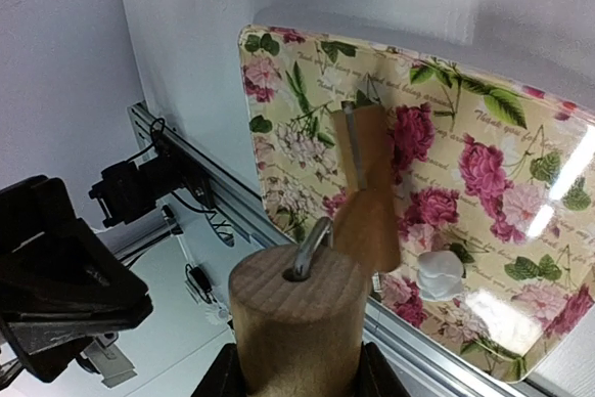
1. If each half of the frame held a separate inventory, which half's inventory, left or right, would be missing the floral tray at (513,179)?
left
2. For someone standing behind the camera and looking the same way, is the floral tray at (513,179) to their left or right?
right
